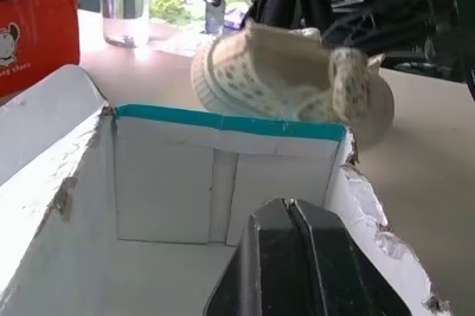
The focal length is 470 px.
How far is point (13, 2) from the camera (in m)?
0.411
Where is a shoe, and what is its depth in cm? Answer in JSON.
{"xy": [262, 70], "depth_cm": 30.1}
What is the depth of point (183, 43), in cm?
62.6
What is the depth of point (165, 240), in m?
0.255
